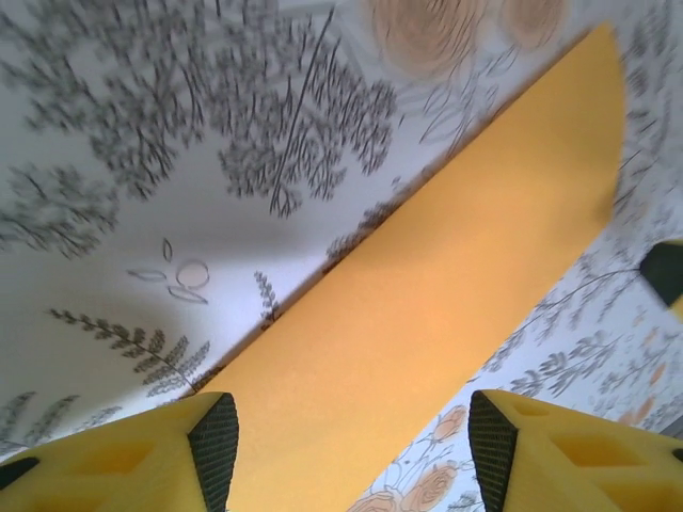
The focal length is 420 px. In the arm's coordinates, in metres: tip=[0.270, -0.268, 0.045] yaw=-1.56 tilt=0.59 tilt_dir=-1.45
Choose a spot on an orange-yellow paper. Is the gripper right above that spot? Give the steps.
Orange-yellow paper: pixel (361, 363)
Where the gripper would land: (291, 344)
Offset right in the image: about 0.024 m
Offset up in the image: about -0.016 m
Image right, in the arm's axes = (cos(yaw), sin(yaw)) = (cos(-1.56), sin(-1.56)) = (0.011, -1.000)
Image up, in the arm's axes = (-sin(yaw), cos(yaw)) = (1.000, 0.011)
Move = offset right * image right + offset up * image up = 0.024 * (0.011, -1.000) + (-0.016) * (1.000, 0.011) = (-0.016, -0.024) m
Target = tip + move = (0.270, -0.268) + (-0.016, -0.024) = (0.254, -0.292) m
Length of the move = sqrt((-0.016)^2 + (-0.024)^2) = 0.029 m
Lined up (within 0.02 m)? 0.029 >= 0.02, so no
